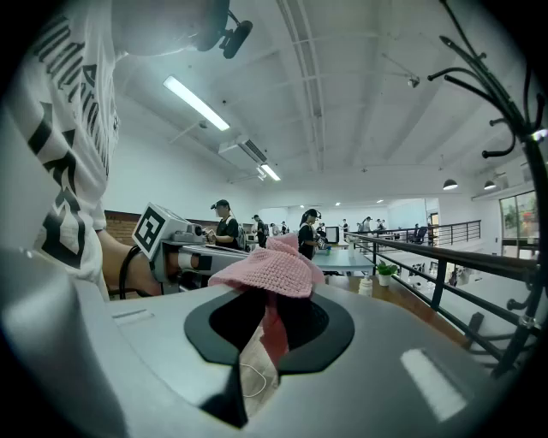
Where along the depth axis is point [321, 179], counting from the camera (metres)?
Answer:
About 4.542 m.
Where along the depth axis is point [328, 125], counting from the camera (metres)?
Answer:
About 2.499 m.
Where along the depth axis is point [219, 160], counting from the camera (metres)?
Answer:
About 3.328 m.
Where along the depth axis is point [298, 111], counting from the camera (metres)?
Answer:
About 2.152 m.
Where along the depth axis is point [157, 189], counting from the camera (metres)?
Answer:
About 2.003 m.
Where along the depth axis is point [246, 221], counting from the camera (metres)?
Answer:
About 4.787 m.
